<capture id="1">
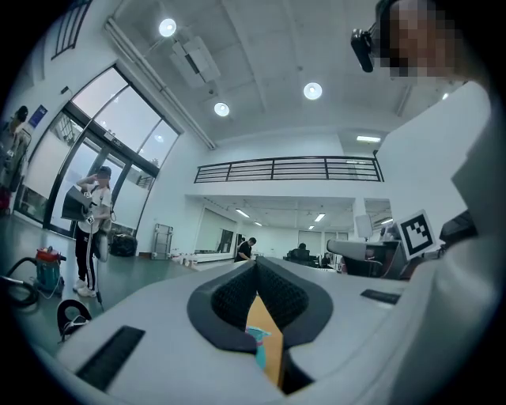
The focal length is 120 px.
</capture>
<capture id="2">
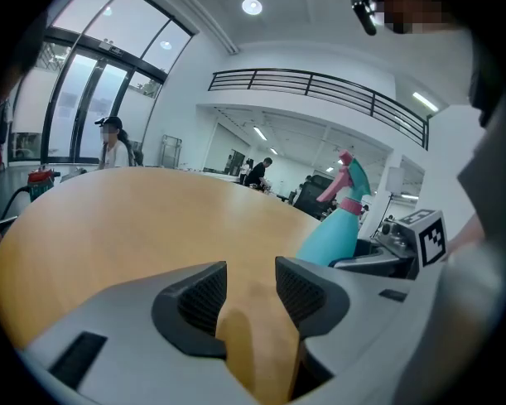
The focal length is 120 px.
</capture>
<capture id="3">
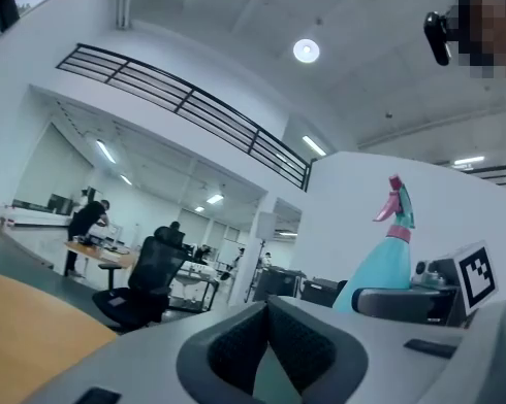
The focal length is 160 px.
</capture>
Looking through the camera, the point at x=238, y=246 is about 5.2 m away.
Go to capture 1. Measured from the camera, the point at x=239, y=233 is 7.3 m away.
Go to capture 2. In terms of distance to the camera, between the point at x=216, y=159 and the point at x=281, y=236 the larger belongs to the point at x=216, y=159.
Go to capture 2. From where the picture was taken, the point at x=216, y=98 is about 2.7 m away.
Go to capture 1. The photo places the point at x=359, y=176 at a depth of 2.6 m.
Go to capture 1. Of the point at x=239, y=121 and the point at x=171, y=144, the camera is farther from the point at x=239, y=121.
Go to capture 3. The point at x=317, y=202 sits 2.9 m from the camera.
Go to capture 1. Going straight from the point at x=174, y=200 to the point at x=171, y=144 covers 2.0 m.
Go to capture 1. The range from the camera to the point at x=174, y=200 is 3.5 m.
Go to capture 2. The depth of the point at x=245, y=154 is 6.3 m.
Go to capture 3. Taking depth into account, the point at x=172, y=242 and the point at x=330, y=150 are 4.7 m apart.
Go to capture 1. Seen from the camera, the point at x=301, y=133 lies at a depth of 3.5 m.
